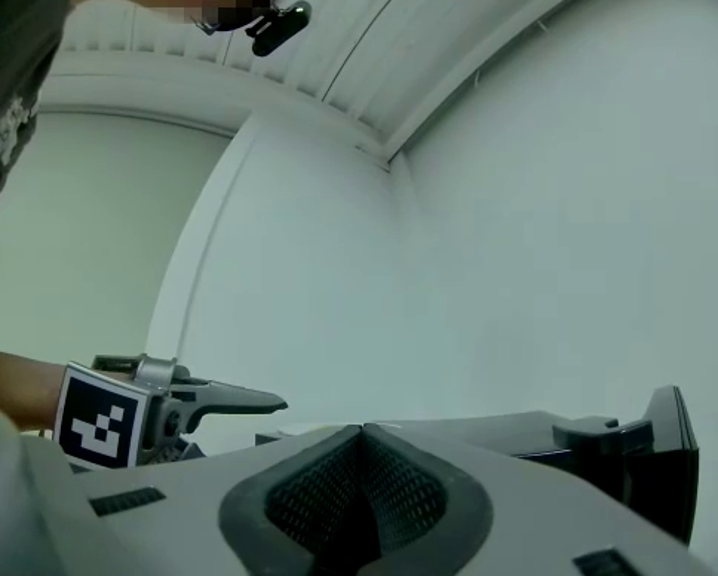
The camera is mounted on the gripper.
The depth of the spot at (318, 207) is 106.8 centimetres.
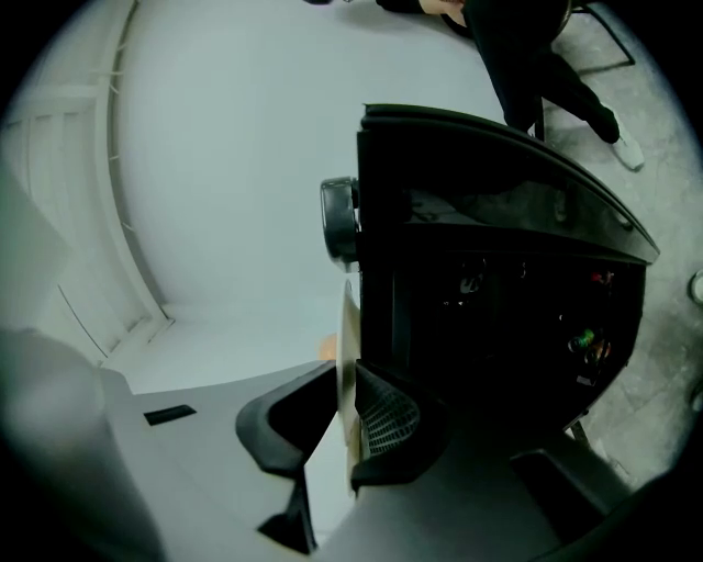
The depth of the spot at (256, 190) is 65.1 centimetres.
